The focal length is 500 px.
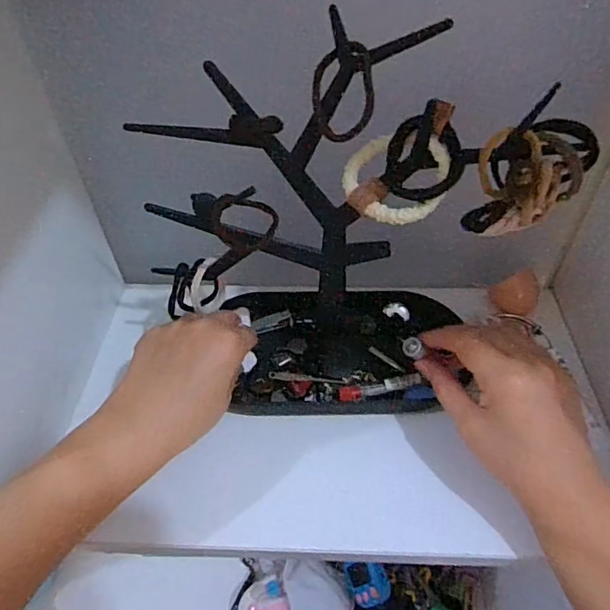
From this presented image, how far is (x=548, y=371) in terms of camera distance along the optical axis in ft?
0.97

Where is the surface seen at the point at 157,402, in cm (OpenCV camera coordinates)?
(-8.9, 5.9, 30.0)

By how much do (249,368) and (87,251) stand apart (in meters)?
0.17

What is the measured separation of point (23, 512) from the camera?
0.26m

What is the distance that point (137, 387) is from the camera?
0.30m

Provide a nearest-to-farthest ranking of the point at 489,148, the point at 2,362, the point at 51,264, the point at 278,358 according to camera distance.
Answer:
1. the point at 489,148
2. the point at 2,362
3. the point at 51,264
4. the point at 278,358

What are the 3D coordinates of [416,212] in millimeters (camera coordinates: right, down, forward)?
(61, -51, 274)

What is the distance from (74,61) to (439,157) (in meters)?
0.26

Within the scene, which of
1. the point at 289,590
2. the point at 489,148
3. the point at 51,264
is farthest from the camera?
the point at 289,590

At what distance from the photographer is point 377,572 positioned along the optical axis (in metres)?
0.61

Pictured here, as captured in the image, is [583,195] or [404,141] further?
[583,195]

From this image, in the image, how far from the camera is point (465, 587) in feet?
2.19

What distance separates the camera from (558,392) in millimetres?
296

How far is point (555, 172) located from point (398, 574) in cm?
54.7

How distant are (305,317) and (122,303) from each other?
0.18m

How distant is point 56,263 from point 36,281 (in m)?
0.03

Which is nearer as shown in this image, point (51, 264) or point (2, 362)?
point (2, 362)

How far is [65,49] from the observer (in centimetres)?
33.9

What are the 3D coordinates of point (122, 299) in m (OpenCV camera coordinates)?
(-0.173, -0.006, 0.476)

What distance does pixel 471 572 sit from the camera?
26.59 inches

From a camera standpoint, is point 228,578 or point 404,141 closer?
point 404,141

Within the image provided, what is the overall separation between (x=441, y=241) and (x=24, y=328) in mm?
352

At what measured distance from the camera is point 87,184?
409mm
